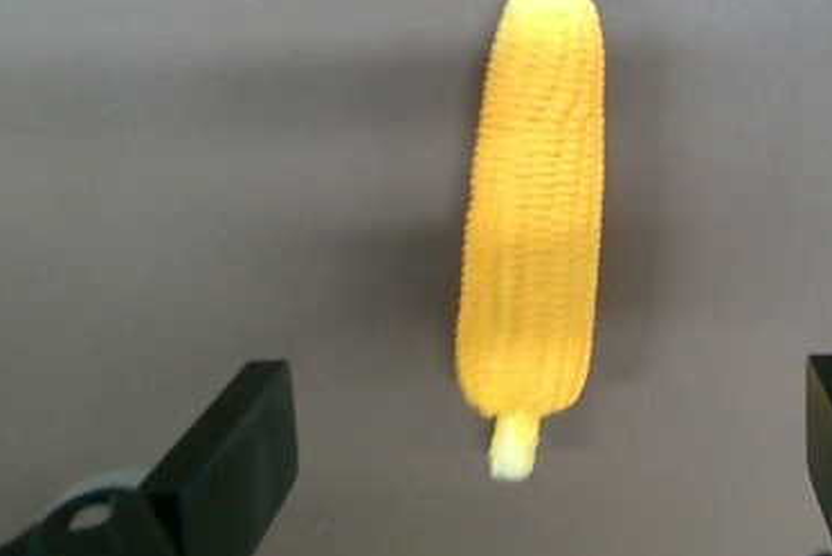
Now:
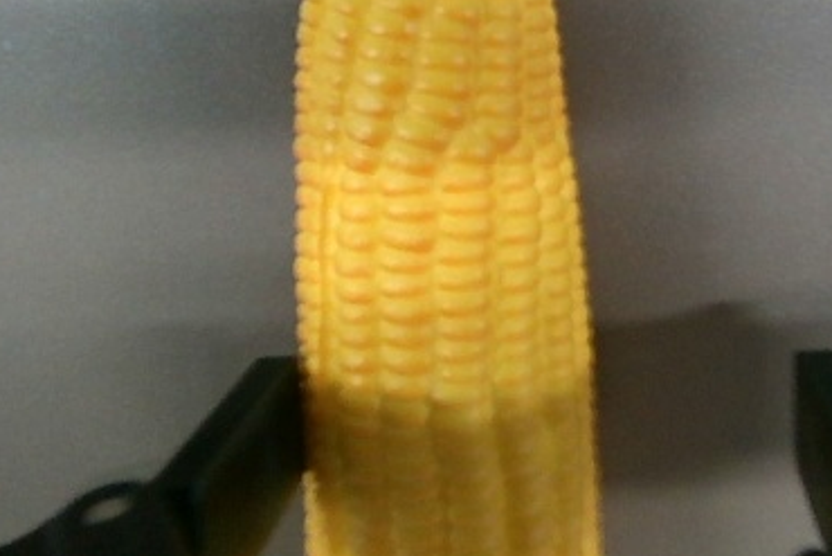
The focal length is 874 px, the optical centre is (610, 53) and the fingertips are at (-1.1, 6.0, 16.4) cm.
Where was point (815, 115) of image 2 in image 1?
[725, 119]
